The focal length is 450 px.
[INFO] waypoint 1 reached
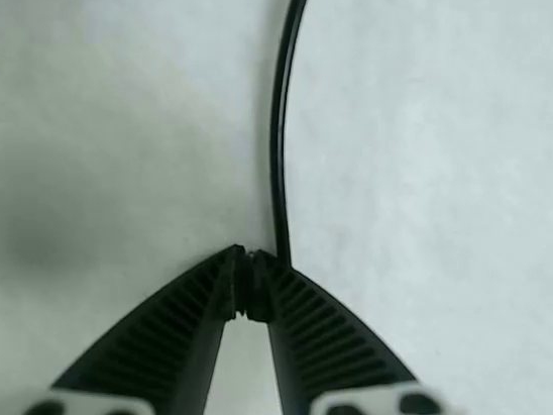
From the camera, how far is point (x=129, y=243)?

12.9 centimeters

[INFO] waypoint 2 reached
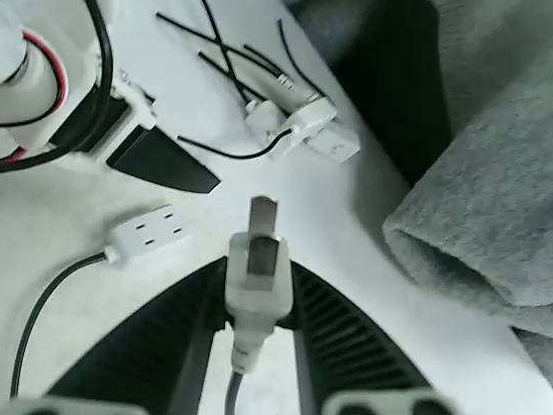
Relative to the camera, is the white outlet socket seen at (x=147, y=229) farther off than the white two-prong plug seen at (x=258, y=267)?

yes

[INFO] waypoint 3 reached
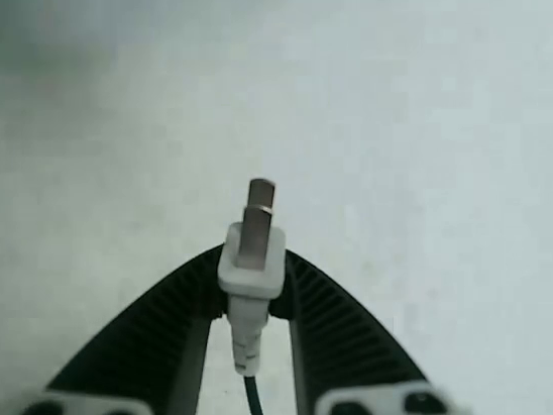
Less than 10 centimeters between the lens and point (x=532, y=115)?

no

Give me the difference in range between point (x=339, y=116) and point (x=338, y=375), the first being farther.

13.2 centimeters

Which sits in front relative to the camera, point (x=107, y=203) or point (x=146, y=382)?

point (x=146, y=382)

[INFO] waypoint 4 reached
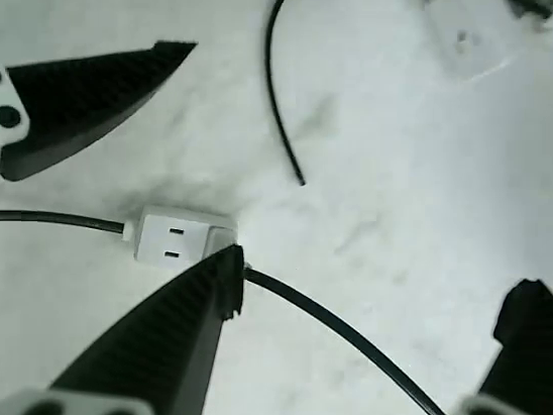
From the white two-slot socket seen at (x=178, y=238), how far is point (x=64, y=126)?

12.4 centimeters

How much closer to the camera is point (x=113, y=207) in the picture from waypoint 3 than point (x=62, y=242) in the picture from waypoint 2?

5.7 centimeters

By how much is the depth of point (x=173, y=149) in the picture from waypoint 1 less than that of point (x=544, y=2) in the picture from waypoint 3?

9.1 centimeters

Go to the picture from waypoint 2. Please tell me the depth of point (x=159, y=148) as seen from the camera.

23.0 centimeters

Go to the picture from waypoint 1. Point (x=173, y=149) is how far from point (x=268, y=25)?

4.0 centimeters

